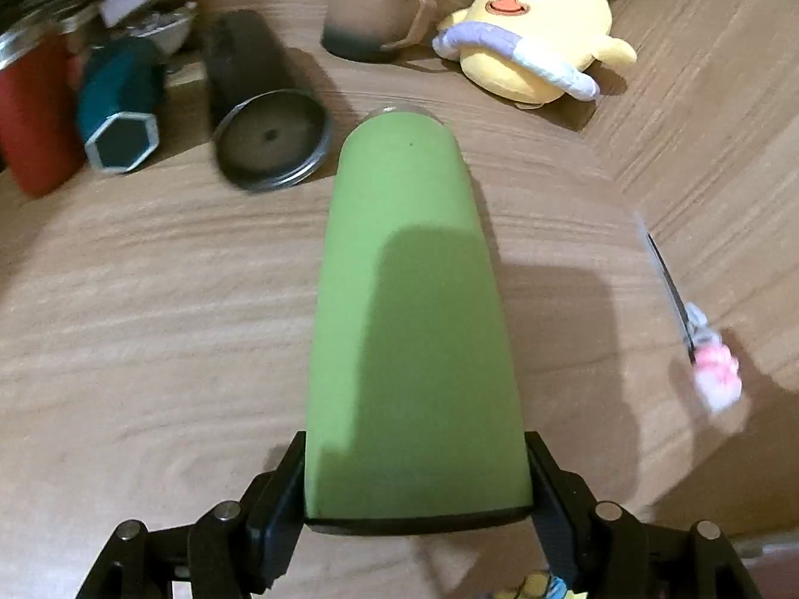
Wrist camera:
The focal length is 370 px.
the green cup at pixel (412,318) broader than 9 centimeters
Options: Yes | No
No
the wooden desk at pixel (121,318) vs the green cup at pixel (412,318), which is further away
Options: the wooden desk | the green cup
the wooden desk
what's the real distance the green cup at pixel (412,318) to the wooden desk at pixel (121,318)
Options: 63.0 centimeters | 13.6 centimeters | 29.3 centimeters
13.6 centimeters
